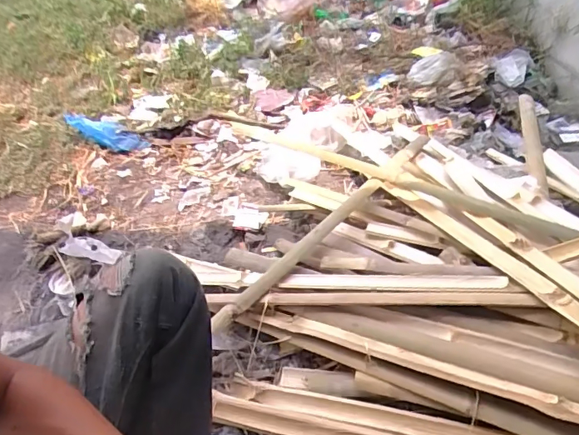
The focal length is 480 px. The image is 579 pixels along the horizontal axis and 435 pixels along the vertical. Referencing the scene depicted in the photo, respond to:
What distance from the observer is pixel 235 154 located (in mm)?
1360

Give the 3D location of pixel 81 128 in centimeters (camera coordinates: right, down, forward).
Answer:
(-59.6, -25.3, 136.2)

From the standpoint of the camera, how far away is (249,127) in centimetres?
138.1

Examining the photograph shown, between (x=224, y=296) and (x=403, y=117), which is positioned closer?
(x=224, y=296)

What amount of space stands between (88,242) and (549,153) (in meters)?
1.118

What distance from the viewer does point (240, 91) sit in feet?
5.037

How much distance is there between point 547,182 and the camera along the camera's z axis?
1172 millimetres

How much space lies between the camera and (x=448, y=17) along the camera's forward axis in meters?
1.853

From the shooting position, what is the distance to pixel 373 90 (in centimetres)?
158.4

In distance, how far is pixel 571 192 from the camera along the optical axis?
1152 millimetres

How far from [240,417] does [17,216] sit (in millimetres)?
787

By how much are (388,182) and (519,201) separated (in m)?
0.280

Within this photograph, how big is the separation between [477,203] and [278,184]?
1.550ft

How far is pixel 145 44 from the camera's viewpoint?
5.782 feet

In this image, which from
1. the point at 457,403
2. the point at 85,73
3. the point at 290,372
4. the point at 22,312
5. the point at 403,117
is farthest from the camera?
the point at 85,73

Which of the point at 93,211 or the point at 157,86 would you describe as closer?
the point at 93,211

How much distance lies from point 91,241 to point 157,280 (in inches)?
24.14

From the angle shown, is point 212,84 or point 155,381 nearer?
point 155,381

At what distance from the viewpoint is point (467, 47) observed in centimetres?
178.6

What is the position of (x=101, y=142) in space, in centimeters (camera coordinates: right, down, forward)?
(-52.9, -20.9, 133.6)

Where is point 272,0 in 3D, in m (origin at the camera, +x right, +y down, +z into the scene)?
(-0.067, -0.847, 1.867)

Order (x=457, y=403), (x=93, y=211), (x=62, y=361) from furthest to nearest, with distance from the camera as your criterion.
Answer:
(x=93, y=211) → (x=457, y=403) → (x=62, y=361)

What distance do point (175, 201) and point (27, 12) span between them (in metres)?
1.529
